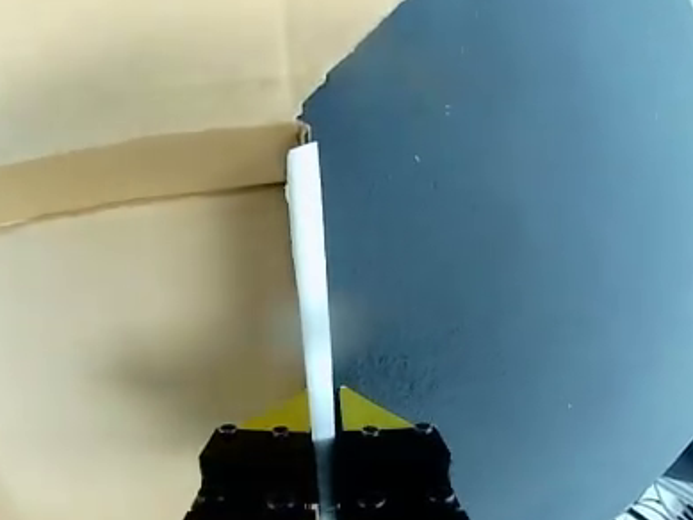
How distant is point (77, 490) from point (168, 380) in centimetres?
6.4

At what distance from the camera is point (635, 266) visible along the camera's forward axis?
0.507 ft

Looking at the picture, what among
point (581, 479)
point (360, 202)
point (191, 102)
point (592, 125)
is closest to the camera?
point (191, 102)

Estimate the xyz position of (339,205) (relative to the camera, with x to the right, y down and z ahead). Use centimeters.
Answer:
(-0.2, -1.6, 11.2)

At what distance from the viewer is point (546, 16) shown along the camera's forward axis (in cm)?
13.0

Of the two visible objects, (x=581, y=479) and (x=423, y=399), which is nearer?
(x=423, y=399)

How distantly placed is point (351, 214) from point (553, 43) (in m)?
0.128

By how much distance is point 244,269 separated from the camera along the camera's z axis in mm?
105

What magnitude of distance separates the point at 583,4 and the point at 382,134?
15.6 cm

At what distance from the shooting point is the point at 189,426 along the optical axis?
10.6cm

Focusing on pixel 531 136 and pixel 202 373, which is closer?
pixel 202 373

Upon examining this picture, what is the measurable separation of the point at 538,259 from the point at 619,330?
0.078 metres

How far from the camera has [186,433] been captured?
106mm

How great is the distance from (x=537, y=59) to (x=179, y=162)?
0.146 metres

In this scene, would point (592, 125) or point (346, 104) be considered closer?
point (346, 104)

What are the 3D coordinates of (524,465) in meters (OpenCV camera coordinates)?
(0.086, 0.097, 0.145)

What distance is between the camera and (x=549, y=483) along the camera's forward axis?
153mm

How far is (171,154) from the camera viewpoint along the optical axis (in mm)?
92

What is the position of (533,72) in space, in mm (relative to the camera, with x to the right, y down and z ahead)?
(79, -78, 129)

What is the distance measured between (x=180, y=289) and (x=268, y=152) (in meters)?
0.047

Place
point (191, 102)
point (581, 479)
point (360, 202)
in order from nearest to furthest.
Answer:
point (191, 102) → point (360, 202) → point (581, 479)

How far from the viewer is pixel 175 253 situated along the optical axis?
0.098m

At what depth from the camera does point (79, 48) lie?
80 mm
